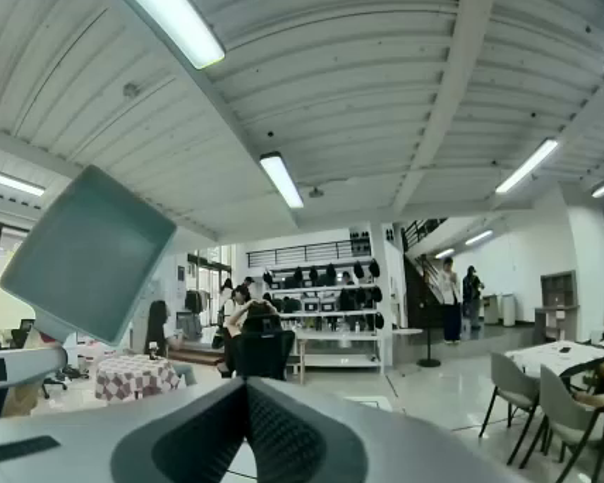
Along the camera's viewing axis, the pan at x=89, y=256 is 0.2 m out.
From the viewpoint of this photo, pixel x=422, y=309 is 3.6 m away.
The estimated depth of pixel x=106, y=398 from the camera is 0.9 m.
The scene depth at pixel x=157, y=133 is 1.7 m.
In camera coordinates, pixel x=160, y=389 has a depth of 1.2 m.
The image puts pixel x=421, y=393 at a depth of 2.2 m.
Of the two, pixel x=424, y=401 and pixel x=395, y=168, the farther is pixel x=395, y=168.
